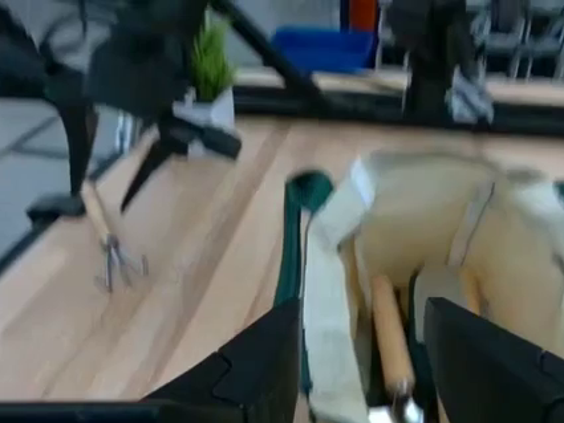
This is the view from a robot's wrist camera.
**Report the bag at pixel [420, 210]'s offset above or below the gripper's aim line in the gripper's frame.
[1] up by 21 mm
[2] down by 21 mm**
[2]

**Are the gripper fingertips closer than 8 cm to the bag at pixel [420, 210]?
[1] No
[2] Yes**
[1]

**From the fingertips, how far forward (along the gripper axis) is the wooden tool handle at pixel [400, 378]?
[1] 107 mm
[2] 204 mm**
[1]

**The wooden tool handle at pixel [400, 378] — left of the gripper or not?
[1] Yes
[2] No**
[2]

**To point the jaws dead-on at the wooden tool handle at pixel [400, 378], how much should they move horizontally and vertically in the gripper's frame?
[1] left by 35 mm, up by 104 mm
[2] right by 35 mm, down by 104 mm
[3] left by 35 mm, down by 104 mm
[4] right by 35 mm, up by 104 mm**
[2]

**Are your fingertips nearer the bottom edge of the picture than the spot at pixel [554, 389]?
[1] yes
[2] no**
[2]

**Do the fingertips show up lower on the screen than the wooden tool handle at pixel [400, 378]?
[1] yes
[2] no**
[2]

